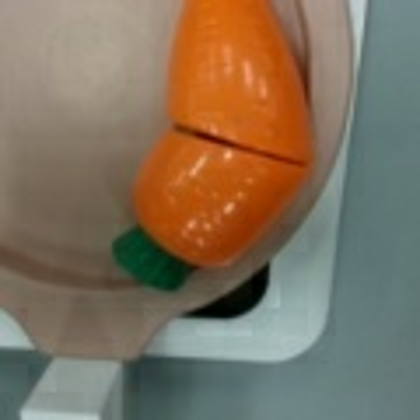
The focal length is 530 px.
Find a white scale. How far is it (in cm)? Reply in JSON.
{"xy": [292, 316], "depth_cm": 16.8}
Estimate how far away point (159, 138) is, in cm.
14.5
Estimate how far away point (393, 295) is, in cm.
20.2
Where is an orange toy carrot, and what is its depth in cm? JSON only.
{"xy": [239, 152], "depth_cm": 11.2}
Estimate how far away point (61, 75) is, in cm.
14.3
